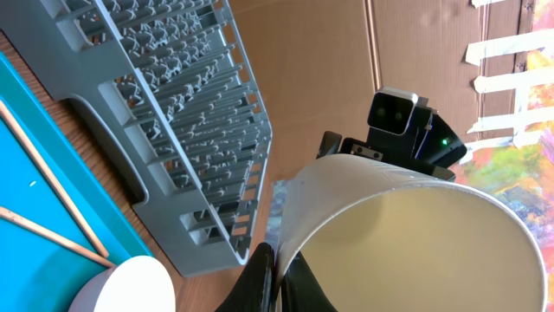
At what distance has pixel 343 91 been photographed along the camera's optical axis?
0.945 m

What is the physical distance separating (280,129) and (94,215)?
75.8cm

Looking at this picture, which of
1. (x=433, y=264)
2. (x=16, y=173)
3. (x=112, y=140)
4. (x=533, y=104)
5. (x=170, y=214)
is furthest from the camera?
(x=533, y=104)

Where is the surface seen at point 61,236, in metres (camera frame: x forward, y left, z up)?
(0.273, 0.212, -0.078)

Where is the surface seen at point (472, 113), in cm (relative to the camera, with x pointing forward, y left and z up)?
(94.0, -65.5, 14.4)

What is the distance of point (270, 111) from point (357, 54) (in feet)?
1.111

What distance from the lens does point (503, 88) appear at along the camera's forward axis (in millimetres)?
894

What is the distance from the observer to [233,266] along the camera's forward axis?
0.434m

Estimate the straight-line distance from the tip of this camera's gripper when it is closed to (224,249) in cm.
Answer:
34.4

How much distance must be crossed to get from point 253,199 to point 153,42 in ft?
1.126

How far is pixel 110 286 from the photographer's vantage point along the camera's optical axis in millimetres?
265

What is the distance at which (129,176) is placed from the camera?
35.9cm

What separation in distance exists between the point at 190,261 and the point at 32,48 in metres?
0.325

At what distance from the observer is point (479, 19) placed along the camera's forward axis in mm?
811

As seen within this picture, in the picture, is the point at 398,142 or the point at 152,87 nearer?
the point at 398,142

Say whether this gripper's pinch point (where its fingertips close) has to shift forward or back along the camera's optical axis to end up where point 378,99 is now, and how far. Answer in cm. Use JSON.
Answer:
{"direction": "forward", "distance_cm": 20.3}

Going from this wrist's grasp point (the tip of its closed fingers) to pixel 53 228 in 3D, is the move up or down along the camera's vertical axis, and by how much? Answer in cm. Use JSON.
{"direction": "down", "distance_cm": 3.5}

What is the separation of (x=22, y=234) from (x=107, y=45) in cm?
18.7

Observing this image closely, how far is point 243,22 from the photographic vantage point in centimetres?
86.4

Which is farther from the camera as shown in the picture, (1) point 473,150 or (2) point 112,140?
(1) point 473,150

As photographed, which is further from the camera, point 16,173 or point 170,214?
point 170,214

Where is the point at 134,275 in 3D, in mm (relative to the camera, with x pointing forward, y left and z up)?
(308, 158, -130)

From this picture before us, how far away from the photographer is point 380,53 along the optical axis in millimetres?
879

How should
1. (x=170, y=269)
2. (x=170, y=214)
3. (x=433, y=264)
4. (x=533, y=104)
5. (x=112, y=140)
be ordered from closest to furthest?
(x=433, y=264) → (x=112, y=140) → (x=170, y=214) → (x=170, y=269) → (x=533, y=104)

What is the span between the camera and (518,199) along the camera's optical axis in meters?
1.101

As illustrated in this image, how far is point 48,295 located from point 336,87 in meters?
0.872

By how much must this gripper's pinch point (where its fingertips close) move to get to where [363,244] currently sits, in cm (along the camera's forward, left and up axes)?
(4.3, -4.3, -1.0)
